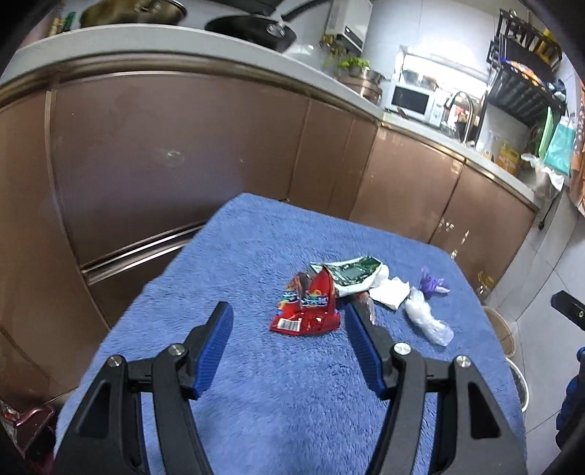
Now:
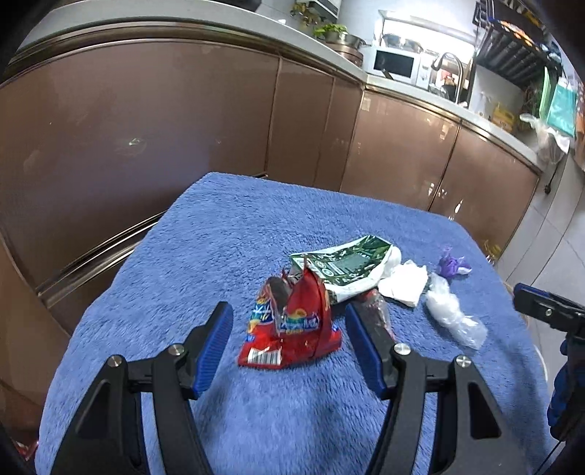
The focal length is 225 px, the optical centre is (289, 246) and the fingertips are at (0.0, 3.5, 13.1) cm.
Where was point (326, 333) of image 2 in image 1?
[331, 312]
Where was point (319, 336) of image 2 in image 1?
[326, 313]
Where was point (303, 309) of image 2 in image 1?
[319, 290]
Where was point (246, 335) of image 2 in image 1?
[276, 311]
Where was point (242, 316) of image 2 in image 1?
[273, 300]
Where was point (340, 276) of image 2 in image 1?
[342, 281]
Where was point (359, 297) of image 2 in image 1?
[354, 296]
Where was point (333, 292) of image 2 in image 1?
[337, 289]
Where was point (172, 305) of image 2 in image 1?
[224, 287]
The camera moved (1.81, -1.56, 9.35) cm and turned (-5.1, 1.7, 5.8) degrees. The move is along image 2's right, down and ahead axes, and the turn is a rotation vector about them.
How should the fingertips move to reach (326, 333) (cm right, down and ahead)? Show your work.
Match in image 1: (331, 312)
Lens distortion: small
With the camera's turn undone = (331, 312) rotated by (5.1, -1.7, -5.8) degrees = (329, 286)
Parallax in y = 286 - 333 = -47 px
Pixels from centre = 286 - 246 = 40 px
Depth = (focal length * move down - pixels from centre * move ahead) / parallax = (225 * (-1.56) - 40 * 9.35) / (-47) = (-351 - 374) / (-47) = -725 / (-47) = 15.4 cm
Right of the camera ≈ 2.7 cm
Down from the camera ≈ 6.4 cm
Offset = (right, down, depth) - fingertips = (2.7, 6.4, 15.4) - (0.0, 3.5, 13.1) = (2.7, 2.9, 2.3) cm
Is that point where the fingertips would close? no
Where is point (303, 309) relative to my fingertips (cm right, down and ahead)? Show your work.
Match in image 1: (319, 290)
Lens distortion: small
With the camera's turn undone = (319, 290) rotated by (5.1, -1.7, -5.8) degrees = (315, 267)
Parallax in y = 267 - 309 = -42 px
Pixels from centre = 267 - 246 = 21 px
Depth = (focal length * move down - pixels from centre * move ahead) / parallax = (225 * (-1.56) - 21 * 9.35) / (-42) = (-351 - 196.35) / (-42) = -547.35 / (-42) = 13.0 cm
Right of the camera ≈ 0.9 cm
Down from the camera ≈ 3.8 cm
Offset = (right, down, depth) - fingertips = (0.9, 3.8, 13.0) - (0.0, 3.5, 13.1) = (0.9, 0.3, -0.1) cm
Is that point where the fingertips would close? yes
